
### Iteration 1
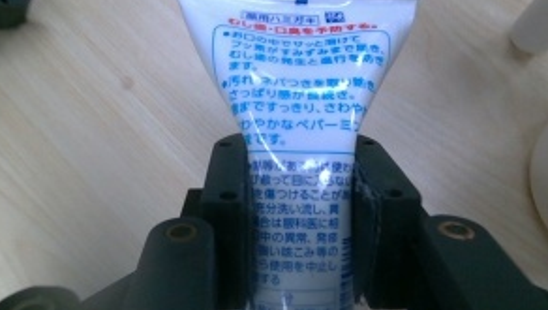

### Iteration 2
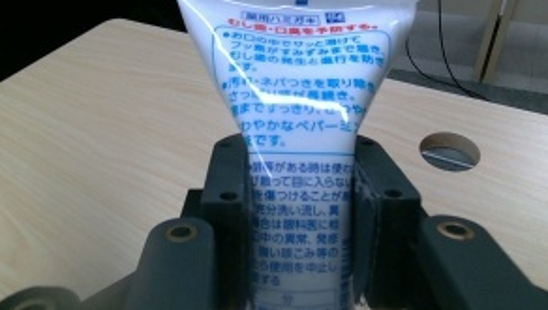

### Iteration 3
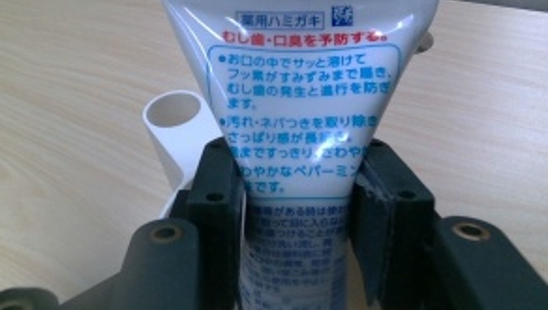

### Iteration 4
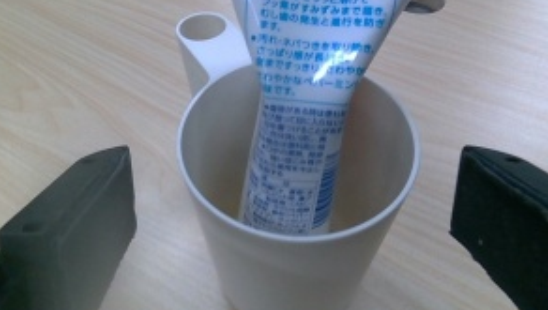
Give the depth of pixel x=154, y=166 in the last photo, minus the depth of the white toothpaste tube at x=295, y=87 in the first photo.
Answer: 0.156 meters
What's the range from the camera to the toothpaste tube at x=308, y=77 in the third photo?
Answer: About 0.082 meters
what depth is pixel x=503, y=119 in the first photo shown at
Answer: About 0.167 meters
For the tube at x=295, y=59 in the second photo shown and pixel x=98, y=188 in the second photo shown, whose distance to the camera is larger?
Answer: Pixel x=98, y=188 in the second photo shown
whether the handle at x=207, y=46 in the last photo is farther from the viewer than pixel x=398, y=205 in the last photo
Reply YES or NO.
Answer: YES
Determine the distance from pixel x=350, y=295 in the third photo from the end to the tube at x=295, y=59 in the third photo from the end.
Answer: About 0.055 meters
